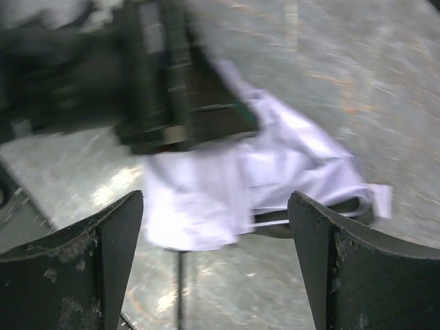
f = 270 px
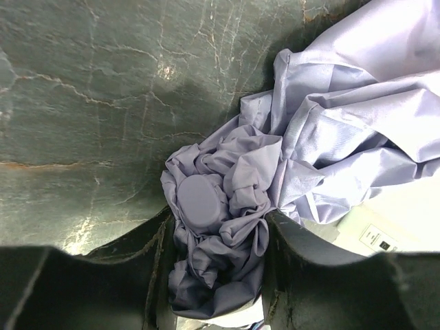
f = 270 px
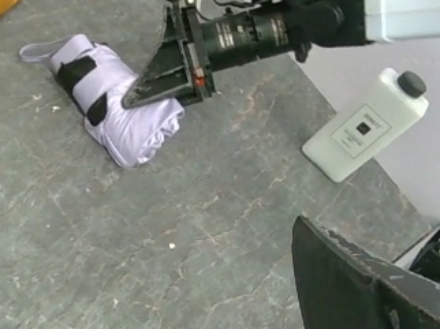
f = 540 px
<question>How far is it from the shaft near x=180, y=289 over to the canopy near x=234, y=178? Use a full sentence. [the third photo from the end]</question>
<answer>The Euclidean distance from the shaft near x=180, y=289 to the canopy near x=234, y=178 measures 13.6cm.</answer>
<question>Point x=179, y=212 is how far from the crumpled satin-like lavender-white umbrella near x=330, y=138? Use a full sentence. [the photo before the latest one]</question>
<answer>The segment joining the crumpled satin-like lavender-white umbrella near x=330, y=138 and point x=179, y=212 has a length of 8.1cm.</answer>
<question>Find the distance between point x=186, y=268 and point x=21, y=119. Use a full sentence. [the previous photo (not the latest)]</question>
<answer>The 3D distance between point x=186, y=268 and point x=21, y=119 comes to 7.7cm.</answer>
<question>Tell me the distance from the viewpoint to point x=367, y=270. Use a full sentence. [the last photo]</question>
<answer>Along the camera's viewing axis, point x=367, y=270 is 10.9cm out.</answer>
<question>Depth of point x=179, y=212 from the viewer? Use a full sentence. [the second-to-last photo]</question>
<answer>Point x=179, y=212 has a depth from the camera of 11.2cm.</answer>
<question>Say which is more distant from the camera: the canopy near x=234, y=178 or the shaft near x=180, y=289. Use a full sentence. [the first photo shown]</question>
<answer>Between the shaft near x=180, y=289 and the canopy near x=234, y=178, the one that lies farther from the camera is the shaft.</answer>
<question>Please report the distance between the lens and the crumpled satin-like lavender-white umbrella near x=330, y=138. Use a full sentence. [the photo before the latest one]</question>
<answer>The crumpled satin-like lavender-white umbrella near x=330, y=138 is at a depth of 13.3cm.</answer>
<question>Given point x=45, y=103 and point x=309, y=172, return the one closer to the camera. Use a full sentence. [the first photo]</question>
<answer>Of point x=309, y=172 and point x=45, y=103, the one nearer the lens is point x=45, y=103.</answer>
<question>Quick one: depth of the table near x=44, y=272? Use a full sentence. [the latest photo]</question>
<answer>Seen from the camera, the table near x=44, y=272 lies at a depth of 47.0cm.</answer>
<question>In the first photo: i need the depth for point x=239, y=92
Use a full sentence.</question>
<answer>The depth of point x=239, y=92 is 20.7cm.</answer>
